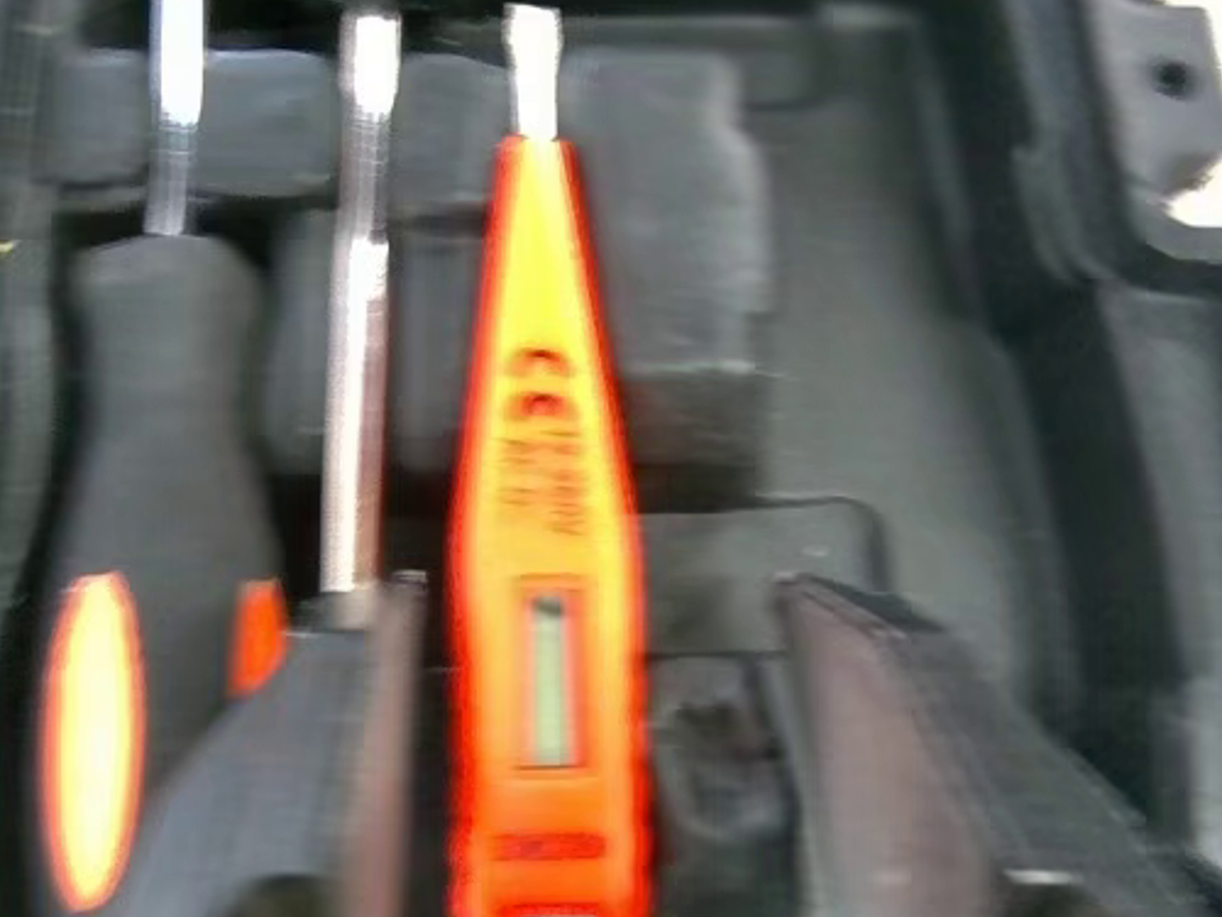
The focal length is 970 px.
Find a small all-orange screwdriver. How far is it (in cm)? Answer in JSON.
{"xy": [538, 627], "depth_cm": 9.5}
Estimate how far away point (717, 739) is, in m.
0.10
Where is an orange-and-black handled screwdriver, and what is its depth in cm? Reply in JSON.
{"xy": [103, 678], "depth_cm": 9.2}
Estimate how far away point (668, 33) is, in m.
0.13
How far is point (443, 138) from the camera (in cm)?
11.0
